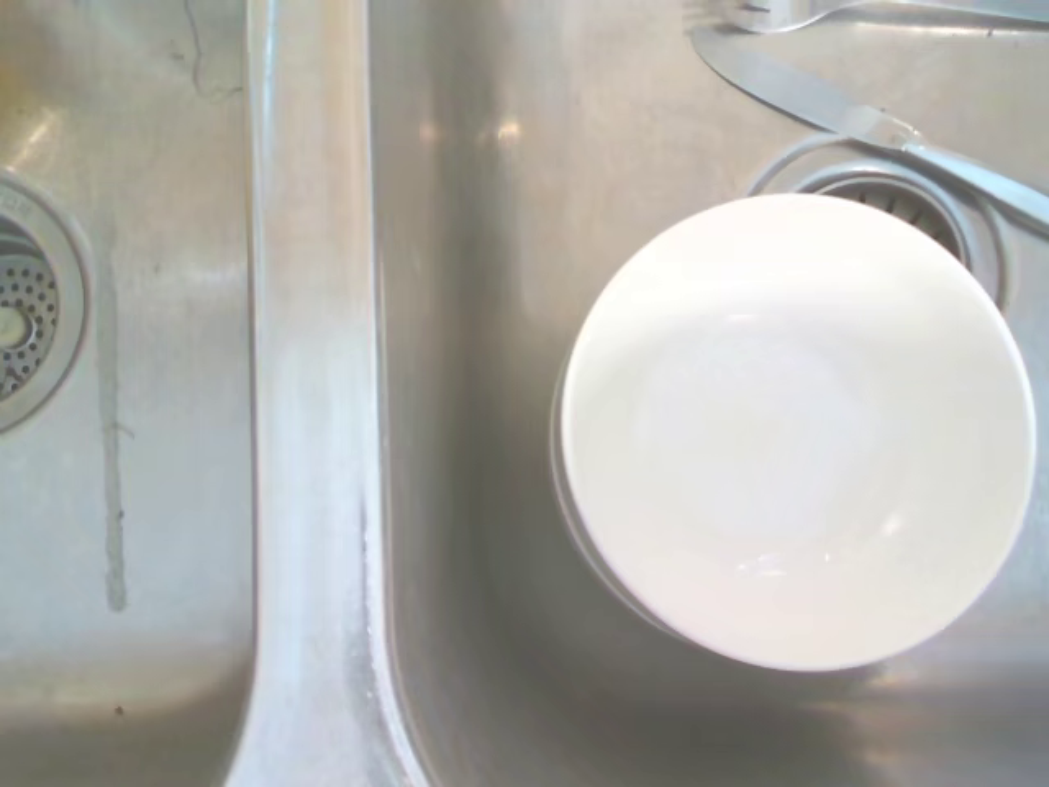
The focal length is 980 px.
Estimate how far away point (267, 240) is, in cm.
23.4
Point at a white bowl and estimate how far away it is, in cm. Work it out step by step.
Pixel: (795, 427)
Edge pixels: (628, 261), (970, 603)
Size in pixels = sqrt((970 - 628)**2 + (603 - 261)**2) = 484 px
Real size ~ 15.4 cm
Depth = focal length * real size / size in pixels = 980 * 15.4 / 484 = 31.2 cm
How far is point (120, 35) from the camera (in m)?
0.415
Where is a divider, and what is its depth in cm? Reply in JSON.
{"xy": [313, 412], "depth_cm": 23.2}
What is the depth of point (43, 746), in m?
0.392
